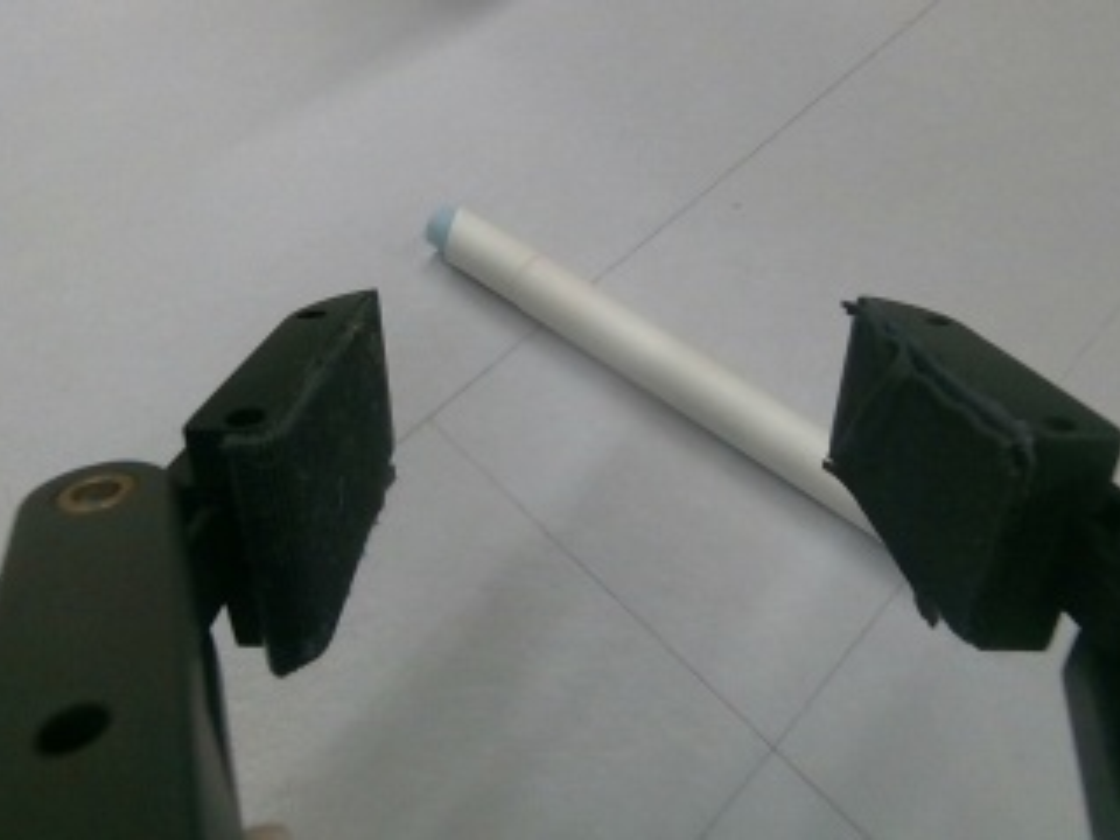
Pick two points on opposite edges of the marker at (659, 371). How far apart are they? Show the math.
Real span ≈ 1.2 cm
Opposite edges: (648, 390), (680, 340)
Apparent span = √((680 - 648)² + (390 - 340)²) = 59 px
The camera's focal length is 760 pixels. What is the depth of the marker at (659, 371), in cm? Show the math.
Distance = focal length × real span / apparent span = 760 × 1.2 / 59 = 15.5 cm
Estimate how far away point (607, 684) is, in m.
0.136
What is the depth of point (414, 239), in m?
0.186
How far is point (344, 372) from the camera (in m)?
0.092
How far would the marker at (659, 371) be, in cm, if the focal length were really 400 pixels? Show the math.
Distance = focal length × real span / apparent span = 400 × 1.2 / 59 = 8.1 cm
